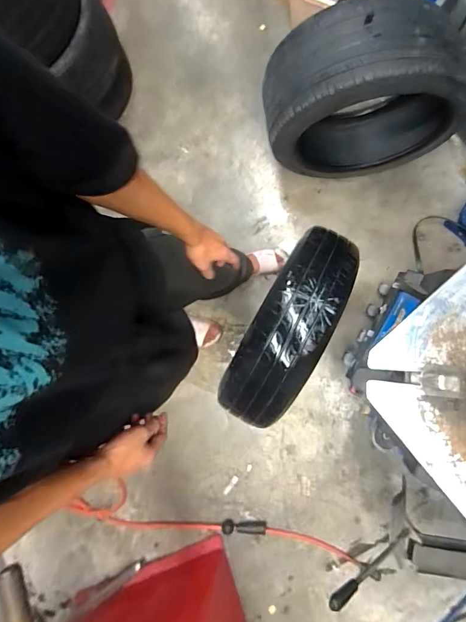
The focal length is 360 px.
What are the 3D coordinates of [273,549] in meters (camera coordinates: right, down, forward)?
(0.183, 0.808, 1.474)

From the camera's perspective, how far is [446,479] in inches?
26.20

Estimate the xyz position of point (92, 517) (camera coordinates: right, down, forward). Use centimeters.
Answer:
(-44.6, 67.1, 155.9)

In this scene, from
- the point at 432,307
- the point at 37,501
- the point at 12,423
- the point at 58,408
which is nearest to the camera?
the point at 12,423

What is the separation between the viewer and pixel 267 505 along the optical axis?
1454 mm

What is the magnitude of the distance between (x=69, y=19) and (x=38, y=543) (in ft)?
5.606

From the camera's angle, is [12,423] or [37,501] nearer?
[12,423]

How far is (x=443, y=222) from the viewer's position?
129.6 cm

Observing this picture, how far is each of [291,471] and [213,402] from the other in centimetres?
38.2

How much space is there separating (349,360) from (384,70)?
3.132ft

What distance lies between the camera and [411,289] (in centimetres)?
100.5

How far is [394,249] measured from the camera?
139.2 cm

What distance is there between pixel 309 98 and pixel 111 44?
80.6cm

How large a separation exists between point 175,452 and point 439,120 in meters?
1.594

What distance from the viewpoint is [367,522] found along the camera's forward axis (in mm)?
1396

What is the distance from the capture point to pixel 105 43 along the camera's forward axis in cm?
116.6

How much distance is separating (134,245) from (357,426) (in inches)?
44.02

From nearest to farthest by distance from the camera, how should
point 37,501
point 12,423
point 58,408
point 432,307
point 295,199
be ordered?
point 12,423
point 58,408
point 37,501
point 432,307
point 295,199

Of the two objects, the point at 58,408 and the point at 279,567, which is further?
the point at 279,567

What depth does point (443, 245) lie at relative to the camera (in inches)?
51.63

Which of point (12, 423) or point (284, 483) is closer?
point (12, 423)

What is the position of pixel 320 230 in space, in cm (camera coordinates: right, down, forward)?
(26.3, -24.6, 97.4)

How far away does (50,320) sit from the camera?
0.382 m
